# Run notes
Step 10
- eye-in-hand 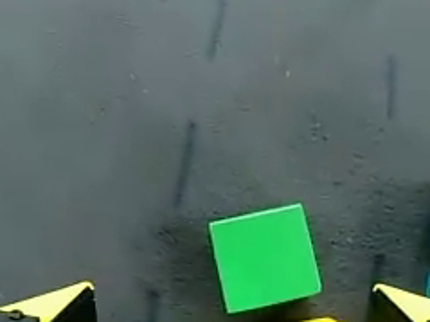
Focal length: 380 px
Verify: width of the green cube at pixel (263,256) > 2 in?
no

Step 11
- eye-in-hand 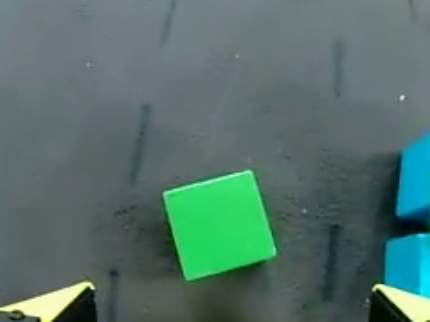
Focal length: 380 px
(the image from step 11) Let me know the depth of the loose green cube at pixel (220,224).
4.6 in

